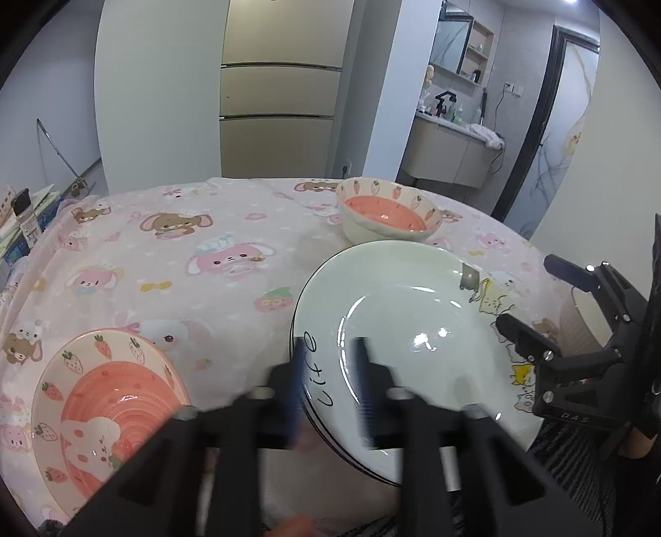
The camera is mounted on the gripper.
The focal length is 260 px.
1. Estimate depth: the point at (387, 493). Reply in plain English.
Close to 0.110 meters.
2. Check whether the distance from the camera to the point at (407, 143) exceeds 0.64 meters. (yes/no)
yes
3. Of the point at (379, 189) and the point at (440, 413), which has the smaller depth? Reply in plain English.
The point at (440, 413) is in front.
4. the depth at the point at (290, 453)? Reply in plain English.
Maybe 0.124 meters.
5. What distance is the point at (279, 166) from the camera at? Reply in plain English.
Its depth is about 1.155 meters.
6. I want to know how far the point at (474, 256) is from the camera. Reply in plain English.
I'd say 0.333 meters.
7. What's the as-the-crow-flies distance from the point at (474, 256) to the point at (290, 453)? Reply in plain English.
The distance is about 0.341 meters.
